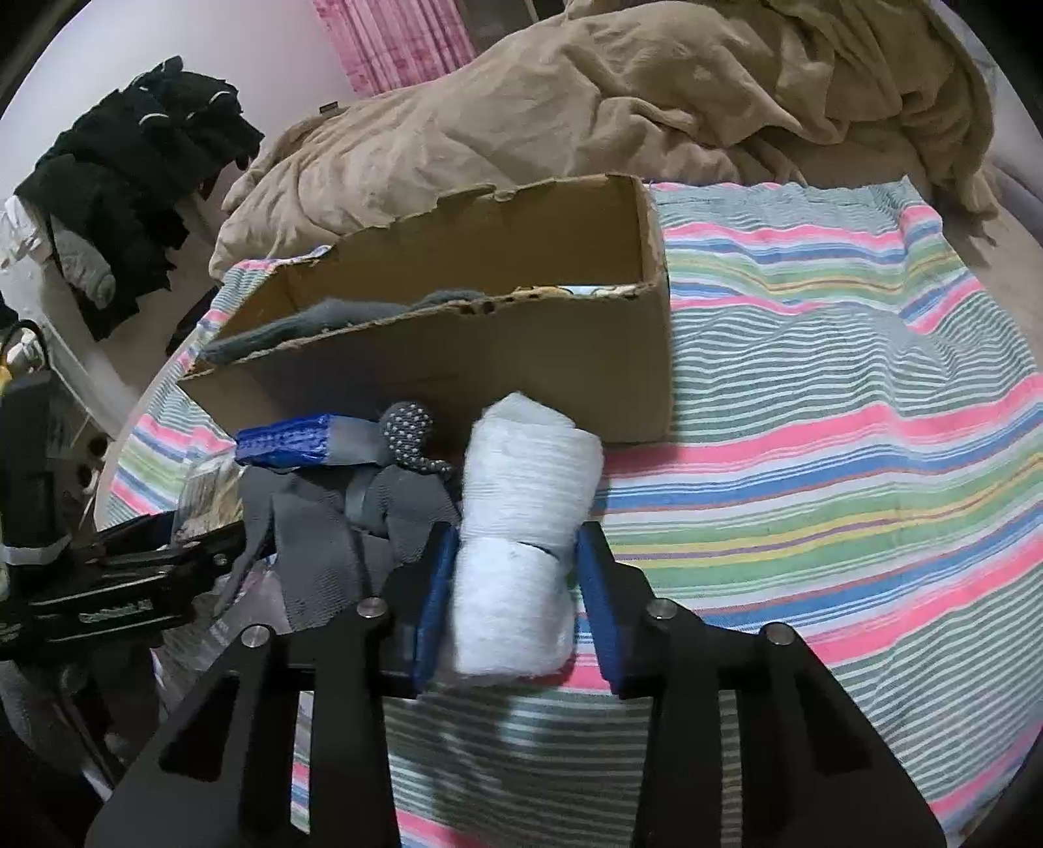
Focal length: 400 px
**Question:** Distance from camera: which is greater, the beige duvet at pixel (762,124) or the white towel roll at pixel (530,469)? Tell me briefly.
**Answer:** My answer is the beige duvet.

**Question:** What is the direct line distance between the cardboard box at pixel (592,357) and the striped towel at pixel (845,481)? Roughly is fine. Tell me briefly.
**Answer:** approx 0.11 metres

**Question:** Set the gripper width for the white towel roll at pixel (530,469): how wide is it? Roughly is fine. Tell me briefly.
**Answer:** Best guess: 0.03 metres.

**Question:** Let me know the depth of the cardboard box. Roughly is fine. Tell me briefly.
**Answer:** It's 0.12 metres away.

